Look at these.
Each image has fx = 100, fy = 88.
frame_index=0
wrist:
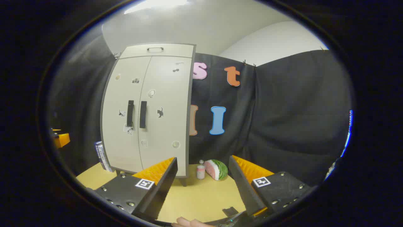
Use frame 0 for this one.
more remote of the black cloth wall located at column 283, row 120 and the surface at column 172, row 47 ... the black cloth wall located at column 283, row 120
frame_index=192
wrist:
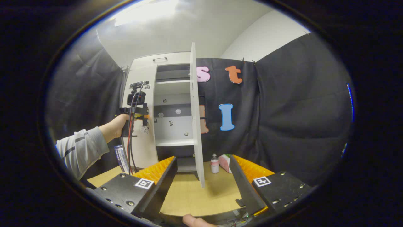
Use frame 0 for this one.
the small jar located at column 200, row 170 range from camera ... 69.4 cm
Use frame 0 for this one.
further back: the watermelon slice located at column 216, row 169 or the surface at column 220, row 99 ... the surface at column 220, row 99
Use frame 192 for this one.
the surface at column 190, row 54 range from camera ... 67.5 cm
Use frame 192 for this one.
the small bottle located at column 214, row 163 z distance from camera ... 74.3 cm
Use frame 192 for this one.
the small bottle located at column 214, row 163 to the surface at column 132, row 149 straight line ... 64.4 cm
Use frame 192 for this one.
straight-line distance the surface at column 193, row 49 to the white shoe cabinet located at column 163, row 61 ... 33.6 cm
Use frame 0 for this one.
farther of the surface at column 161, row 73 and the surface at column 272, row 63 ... the surface at column 272, row 63
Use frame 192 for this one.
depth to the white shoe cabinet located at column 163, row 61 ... 62.6 cm
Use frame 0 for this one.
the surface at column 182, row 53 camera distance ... 55.6 cm
